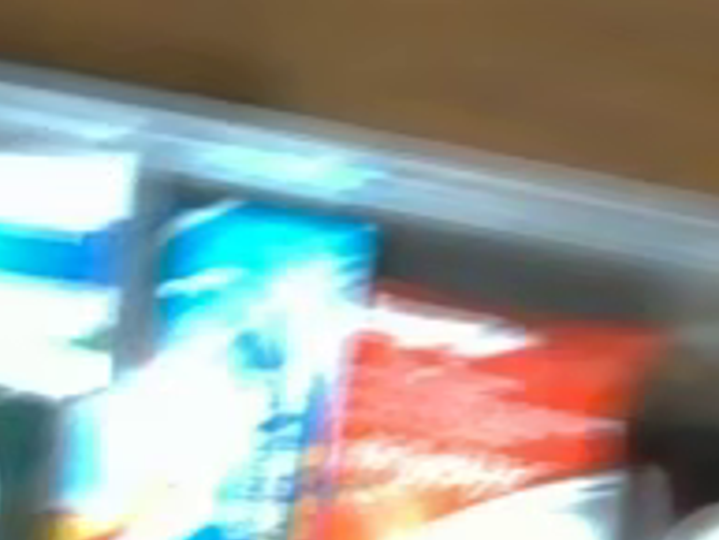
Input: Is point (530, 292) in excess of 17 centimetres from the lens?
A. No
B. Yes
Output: B. Yes
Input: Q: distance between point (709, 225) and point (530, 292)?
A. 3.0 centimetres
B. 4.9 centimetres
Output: B. 4.9 centimetres
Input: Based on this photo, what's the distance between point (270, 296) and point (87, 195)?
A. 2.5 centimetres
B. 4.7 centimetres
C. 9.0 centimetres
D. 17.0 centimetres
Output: B. 4.7 centimetres
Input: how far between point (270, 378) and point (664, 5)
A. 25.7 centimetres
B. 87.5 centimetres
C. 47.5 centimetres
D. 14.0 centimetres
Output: D. 14.0 centimetres
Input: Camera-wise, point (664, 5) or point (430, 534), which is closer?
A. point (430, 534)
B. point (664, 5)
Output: A. point (430, 534)
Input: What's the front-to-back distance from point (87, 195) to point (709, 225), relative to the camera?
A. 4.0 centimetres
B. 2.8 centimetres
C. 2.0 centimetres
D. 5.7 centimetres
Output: A. 4.0 centimetres
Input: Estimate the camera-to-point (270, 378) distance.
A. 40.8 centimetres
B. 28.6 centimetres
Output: B. 28.6 centimetres
